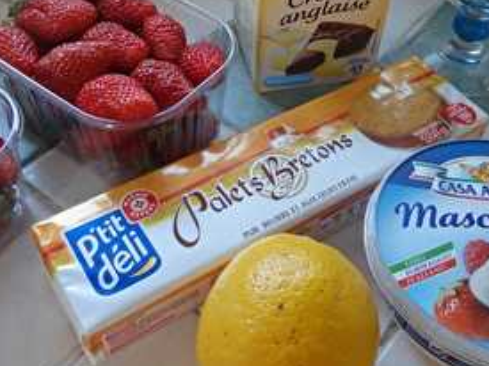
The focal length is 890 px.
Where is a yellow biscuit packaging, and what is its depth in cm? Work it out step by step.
Position in the image: (239, 201)
Edges: (57, 294), (452, 87)
Size in pixels = sqrt((452 - 57)^2 + (294 - 87)^2) = 446 px
Actual size: about 20.7 cm
Distance from the camera = focal length * actual size / size in pixels = 890 * 20.7 / 446 = 41.3 cm
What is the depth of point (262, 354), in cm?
33.4
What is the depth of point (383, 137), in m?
0.447
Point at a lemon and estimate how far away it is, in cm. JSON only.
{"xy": [288, 338], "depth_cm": 33.3}
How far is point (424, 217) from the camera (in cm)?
40.2
